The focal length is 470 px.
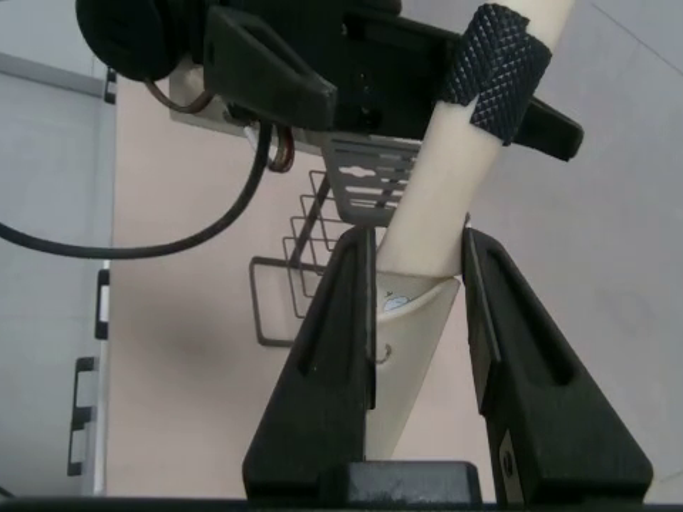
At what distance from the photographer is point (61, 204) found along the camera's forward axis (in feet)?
5.040

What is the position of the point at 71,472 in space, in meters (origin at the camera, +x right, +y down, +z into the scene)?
(-0.572, 0.464, 1.042)

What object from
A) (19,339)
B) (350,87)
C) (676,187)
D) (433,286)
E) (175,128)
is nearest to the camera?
(433,286)

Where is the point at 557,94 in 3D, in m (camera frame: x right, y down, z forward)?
(0.343, -0.257, 0.711)

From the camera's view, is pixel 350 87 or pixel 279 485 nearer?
pixel 279 485

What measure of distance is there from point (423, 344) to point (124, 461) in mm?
353

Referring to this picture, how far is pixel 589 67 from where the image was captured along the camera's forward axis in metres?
0.666

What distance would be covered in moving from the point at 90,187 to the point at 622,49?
1.583m

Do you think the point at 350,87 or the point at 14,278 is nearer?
the point at 350,87

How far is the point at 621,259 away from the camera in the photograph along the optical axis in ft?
1.947

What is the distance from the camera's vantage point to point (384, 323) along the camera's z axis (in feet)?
0.351

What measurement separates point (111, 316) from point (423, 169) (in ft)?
1.406

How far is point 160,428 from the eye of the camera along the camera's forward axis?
1.328ft

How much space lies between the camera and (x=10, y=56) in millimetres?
1786

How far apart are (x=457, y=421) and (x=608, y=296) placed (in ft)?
0.881

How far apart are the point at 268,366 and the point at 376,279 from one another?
41.5 centimetres

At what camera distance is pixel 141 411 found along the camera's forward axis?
407mm

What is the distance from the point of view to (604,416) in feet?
0.229

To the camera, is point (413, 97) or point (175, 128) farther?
point (175, 128)

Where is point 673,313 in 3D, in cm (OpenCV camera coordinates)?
(40.3, 7.0, 52.9)

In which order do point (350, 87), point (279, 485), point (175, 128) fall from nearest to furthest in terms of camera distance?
point (279, 485)
point (350, 87)
point (175, 128)

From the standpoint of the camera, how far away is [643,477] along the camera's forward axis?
0.201 ft

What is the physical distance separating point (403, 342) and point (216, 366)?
39.1 centimetres
